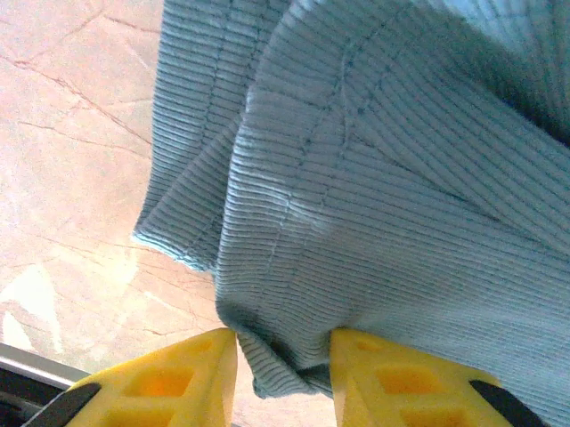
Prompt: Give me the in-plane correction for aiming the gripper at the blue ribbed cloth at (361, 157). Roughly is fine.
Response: Right 1 centimetre, up 5 centimetres.

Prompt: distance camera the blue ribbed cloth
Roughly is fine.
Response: 6 centimetres.

